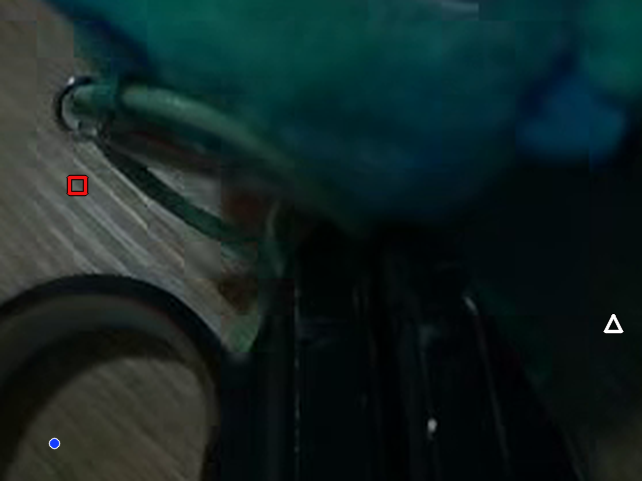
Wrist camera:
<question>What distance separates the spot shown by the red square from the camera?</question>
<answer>~15.1 cm</answer>
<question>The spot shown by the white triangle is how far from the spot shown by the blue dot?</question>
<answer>~7.9 cm</answer>
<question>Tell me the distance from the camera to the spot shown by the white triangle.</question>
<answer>~13.2 cm</answer>
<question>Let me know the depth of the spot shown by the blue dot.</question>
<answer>~13.5 cm</answer>
